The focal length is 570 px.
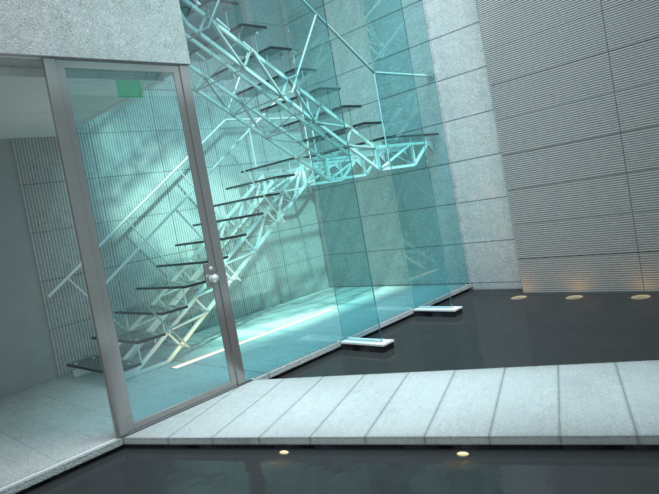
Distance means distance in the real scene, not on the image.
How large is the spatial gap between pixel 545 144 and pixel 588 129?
365mm

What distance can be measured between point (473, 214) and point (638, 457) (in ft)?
11.8

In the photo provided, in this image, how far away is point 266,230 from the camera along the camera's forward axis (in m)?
3.90

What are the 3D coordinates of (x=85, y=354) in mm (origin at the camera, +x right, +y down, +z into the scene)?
(-2096, 1089, 4894)

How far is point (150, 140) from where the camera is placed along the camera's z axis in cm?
335

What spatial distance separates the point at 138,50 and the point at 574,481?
3049mm

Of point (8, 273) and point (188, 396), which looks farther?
point (8, 273)

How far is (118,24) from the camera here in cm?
324

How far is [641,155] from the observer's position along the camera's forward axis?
4.28 m

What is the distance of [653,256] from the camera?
4.33 metres

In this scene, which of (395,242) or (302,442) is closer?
(302,442)

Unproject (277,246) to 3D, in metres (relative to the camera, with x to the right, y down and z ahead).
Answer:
(-0.36, 0.14, 3.96)

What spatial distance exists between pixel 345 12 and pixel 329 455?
3.54 meters

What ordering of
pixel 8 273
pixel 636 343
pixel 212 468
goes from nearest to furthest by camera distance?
pixel 212 468 < pixel 636 343 < pixel 8 273

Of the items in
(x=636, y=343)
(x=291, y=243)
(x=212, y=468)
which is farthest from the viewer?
(x=291, y=243)

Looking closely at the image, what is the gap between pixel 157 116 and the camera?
3399 millimetres

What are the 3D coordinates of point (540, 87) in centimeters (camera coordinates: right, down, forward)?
(175, -116, 473)

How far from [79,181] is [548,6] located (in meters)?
3.77

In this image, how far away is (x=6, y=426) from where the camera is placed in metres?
3.62

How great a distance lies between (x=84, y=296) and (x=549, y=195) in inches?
160

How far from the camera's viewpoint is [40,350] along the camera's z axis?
4.66 m

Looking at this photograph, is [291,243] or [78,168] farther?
[291,243]

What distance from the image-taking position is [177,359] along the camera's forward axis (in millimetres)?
3344
